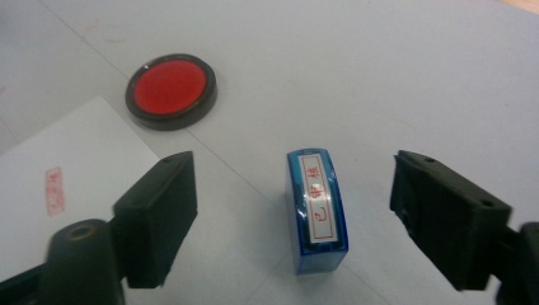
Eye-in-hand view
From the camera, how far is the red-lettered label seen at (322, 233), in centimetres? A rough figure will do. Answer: 11
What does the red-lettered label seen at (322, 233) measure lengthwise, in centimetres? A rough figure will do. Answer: 4
